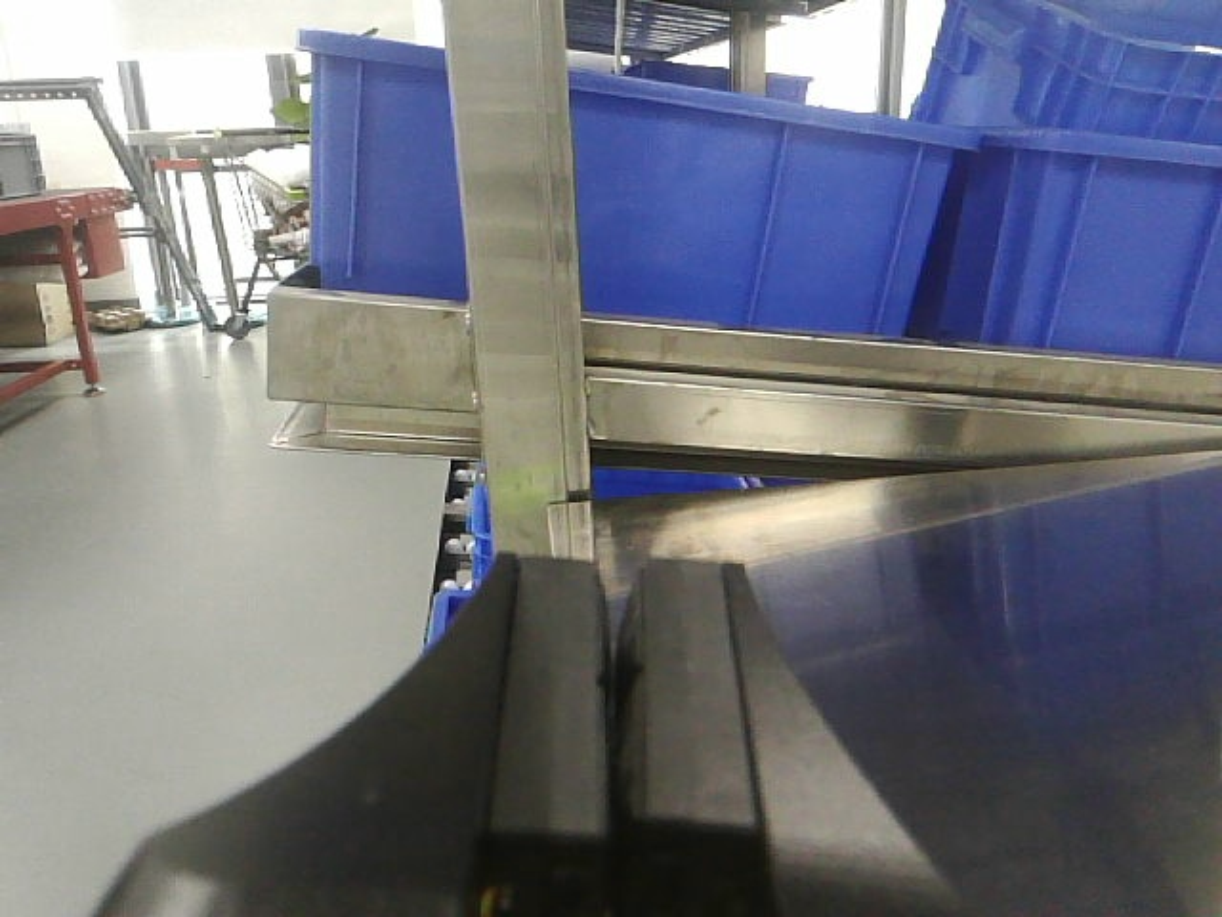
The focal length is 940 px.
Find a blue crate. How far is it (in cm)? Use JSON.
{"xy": [1089, 234], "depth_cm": 64.2}
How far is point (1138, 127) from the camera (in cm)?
67.4
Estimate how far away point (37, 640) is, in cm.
176.4
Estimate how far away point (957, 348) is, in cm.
62.3
